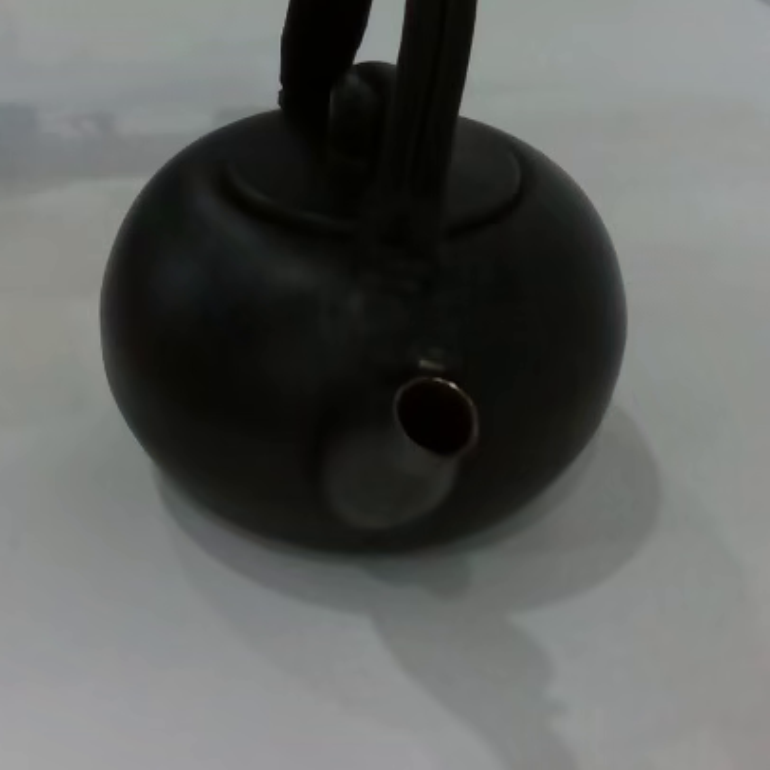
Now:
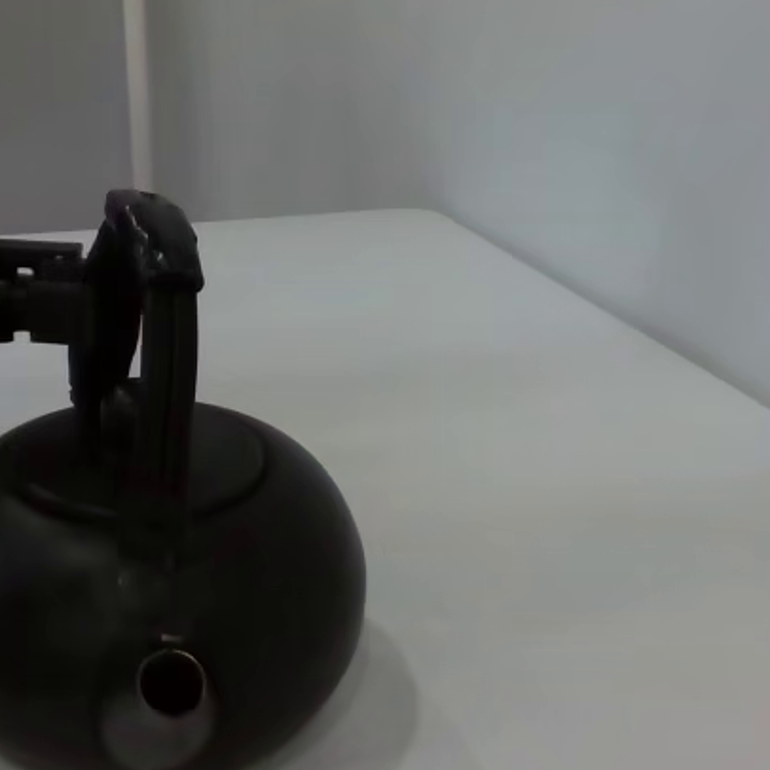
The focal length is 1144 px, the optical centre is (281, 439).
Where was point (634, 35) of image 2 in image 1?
out of view
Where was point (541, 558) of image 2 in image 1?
out of view
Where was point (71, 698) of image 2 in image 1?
[285, 437]
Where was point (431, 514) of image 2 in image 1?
[668, 281]
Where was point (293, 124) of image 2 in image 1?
out of view
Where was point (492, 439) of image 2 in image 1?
[739, 202]
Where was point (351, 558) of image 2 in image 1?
[616, 305]
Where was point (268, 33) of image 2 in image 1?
out of view
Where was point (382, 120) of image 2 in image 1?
out of view
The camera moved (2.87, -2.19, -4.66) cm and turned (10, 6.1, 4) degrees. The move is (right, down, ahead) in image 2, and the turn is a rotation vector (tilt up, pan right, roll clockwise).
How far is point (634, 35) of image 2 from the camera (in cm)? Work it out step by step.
In image 1: out of view, so can't triangulate
Depth by eye ≈ 61.0 cm
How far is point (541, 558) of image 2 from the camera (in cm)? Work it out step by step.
In image 1: out of view, so can't triangulate
Depth by eye ≈ 44.1 cm
